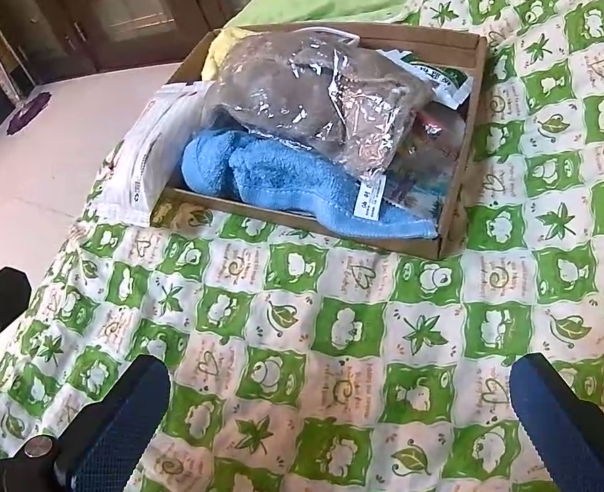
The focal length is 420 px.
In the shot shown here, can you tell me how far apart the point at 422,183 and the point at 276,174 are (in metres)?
0.100

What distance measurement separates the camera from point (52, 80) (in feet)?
5.897

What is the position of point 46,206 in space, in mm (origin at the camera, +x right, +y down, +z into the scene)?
(-846, -122, 1201)

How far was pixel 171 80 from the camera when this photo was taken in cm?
39.4

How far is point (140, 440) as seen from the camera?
0.093m

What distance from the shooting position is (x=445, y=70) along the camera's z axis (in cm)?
30.5

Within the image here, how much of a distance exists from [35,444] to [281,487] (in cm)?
18.0

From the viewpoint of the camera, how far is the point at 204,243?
323 millimetres

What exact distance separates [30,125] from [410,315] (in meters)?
2.014

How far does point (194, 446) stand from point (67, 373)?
12.2cm

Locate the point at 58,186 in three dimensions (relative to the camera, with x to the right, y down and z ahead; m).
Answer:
(-0.828, -0.193, 1.241)

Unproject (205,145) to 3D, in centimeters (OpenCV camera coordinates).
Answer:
(-7.3, -7.4, 30.5)

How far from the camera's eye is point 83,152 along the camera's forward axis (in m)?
1.313

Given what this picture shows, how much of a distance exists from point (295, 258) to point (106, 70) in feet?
5.957

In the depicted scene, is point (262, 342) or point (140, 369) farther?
point (262, 342)

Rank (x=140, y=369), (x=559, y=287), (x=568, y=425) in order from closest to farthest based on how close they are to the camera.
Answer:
(x=568, y=425)
(x=140, y=369)
(x=559, y=287)

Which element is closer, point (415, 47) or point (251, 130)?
point (251, 130)

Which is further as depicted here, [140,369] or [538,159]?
[538,159]

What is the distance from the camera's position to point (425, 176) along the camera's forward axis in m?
0.279

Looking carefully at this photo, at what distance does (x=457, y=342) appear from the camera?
23.3 cm

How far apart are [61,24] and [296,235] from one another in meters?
1.837

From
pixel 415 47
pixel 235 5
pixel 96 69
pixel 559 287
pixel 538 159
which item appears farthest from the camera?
pixel 96 69

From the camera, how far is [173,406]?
262 millimetres
